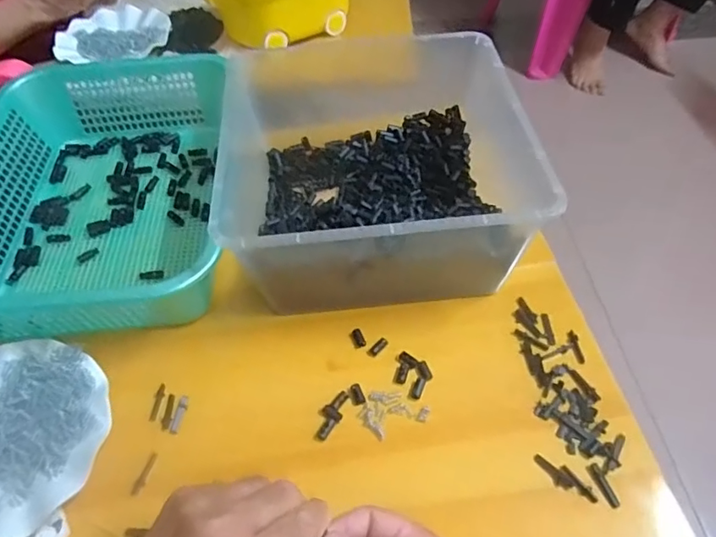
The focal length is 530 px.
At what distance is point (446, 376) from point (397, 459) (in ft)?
0.294

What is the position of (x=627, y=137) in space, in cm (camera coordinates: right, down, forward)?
(83.1, -40.3, 163.1)

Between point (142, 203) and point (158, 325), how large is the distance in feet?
0.602

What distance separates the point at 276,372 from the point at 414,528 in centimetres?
21.9

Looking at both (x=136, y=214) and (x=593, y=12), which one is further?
(x=593, y=12)

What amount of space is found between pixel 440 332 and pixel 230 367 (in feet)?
0.685

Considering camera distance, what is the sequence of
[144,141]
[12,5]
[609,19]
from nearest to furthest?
[144,141] → [12,5] → [609,19]

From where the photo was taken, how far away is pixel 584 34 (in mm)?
1554

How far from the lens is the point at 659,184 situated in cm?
163.3

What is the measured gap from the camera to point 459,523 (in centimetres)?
41.9

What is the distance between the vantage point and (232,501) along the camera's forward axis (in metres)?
0.288

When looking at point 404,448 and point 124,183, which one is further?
point 124,183

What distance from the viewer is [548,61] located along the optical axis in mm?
1607

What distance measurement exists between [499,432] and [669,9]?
63.69 inches

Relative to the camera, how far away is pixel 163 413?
1.594ft

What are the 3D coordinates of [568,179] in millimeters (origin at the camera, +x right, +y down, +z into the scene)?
(706, -300, 1776)

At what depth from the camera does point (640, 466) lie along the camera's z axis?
43.7cm

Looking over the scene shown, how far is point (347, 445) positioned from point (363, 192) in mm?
299

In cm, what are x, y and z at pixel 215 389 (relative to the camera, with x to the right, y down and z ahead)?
(-13.6, 11.5, 50.2)

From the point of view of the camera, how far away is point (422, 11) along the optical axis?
2019 millimetres

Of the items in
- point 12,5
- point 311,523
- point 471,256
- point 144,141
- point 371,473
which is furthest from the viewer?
point 12,5

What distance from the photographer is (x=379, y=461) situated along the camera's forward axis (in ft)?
1.485

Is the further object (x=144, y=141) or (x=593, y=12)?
(x=593, y=12)
